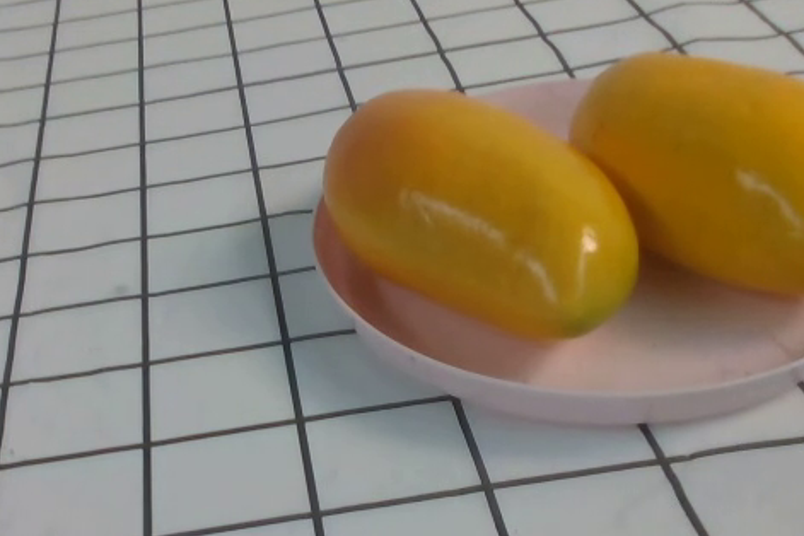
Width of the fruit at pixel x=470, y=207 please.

6cm

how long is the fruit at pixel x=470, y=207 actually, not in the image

10cm

